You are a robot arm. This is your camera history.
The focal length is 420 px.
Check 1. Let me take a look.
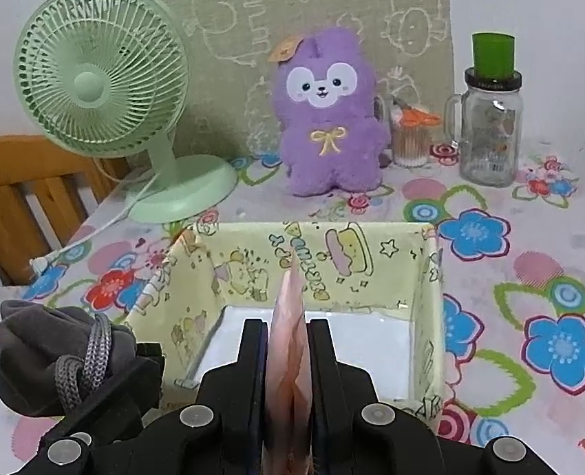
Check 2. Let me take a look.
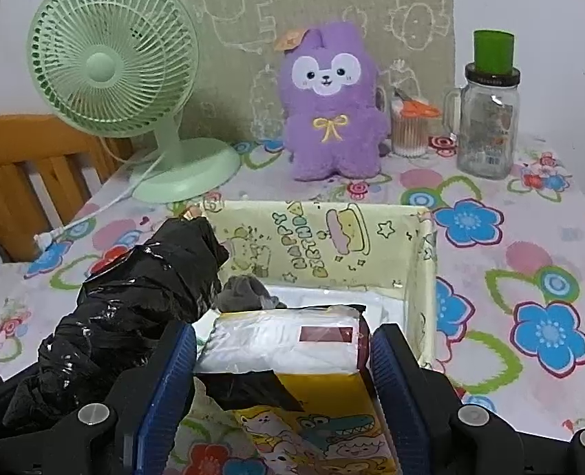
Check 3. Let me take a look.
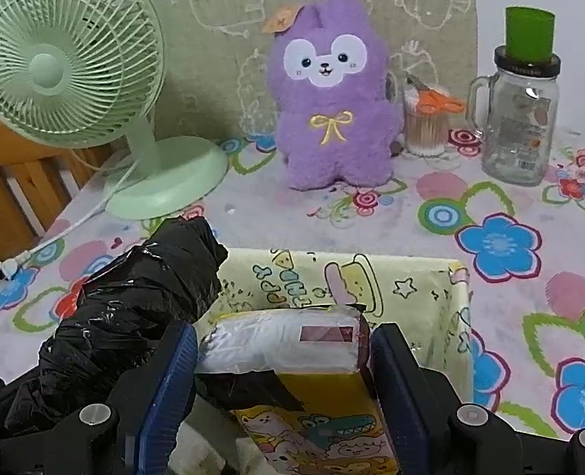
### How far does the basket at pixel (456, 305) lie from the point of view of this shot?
20.7 centimetres.

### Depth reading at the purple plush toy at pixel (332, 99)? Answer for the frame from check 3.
42.2 centimetres.

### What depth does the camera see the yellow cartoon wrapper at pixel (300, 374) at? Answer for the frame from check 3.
10.4 centimetres.

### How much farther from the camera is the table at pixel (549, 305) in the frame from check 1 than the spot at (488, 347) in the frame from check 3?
4.5 centimetres.

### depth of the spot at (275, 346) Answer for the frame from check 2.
11.0 centimetres.

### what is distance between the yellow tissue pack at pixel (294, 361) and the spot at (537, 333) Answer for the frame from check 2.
30.2 centimetres.

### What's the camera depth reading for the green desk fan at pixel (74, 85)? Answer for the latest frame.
33.4 centimetres.

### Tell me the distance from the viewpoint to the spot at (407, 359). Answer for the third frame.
9.9 centimetres.

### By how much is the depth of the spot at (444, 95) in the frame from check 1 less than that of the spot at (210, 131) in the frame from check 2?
12.1 centimetres.

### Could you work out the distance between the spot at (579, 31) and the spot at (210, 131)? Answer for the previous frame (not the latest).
63.6 centimetres.

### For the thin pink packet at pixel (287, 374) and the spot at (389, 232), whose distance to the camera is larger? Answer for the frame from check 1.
The spot at (389, 232).

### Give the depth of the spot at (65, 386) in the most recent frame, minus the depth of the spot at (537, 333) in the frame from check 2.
-21.4 centimetres.

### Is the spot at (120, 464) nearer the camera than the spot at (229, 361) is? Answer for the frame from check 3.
Yes.

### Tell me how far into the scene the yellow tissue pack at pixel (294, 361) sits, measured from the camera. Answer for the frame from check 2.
10.6 centimetres.

